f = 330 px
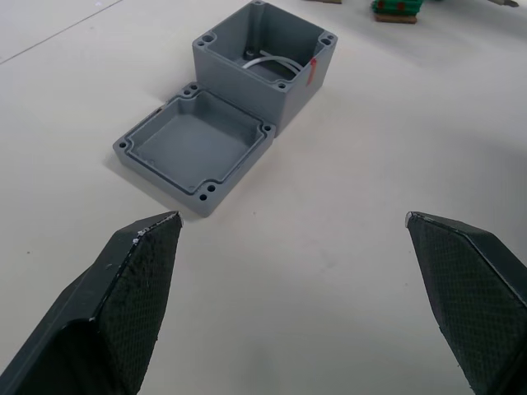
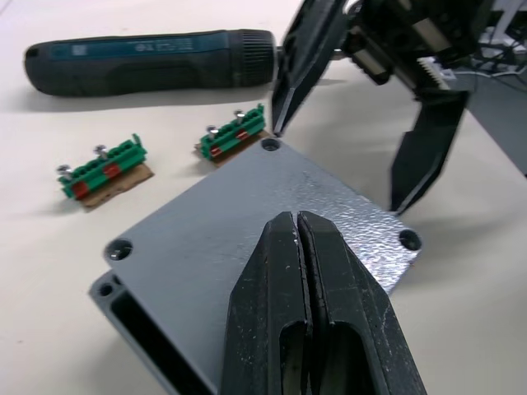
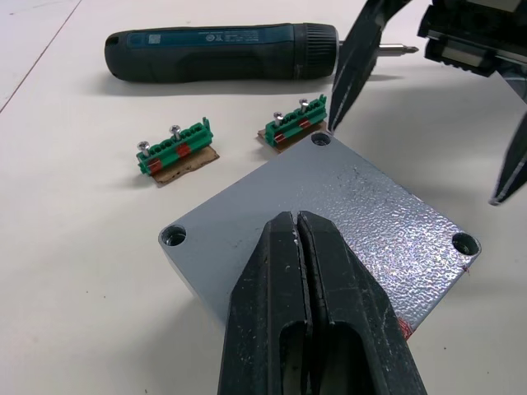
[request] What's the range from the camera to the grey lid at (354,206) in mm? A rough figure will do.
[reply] about 110 millimeters
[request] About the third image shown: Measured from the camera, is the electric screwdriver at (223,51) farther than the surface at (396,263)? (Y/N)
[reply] Y
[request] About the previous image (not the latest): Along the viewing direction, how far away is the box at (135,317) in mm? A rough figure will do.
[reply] about 108 millimeters
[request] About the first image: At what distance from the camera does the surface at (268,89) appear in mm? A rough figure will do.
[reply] about 198 millimeters
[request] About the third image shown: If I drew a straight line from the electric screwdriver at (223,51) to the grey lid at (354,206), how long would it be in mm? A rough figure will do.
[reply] about 173 millimeters
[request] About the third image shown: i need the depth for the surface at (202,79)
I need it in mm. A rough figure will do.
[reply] about 247 millimeters
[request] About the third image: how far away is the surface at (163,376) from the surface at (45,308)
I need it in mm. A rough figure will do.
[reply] about 65 millimeters
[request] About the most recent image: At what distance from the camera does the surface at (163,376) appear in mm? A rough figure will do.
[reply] about 127 millimeters
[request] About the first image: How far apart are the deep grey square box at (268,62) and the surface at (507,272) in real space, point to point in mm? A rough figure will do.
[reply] about 243 millimeters
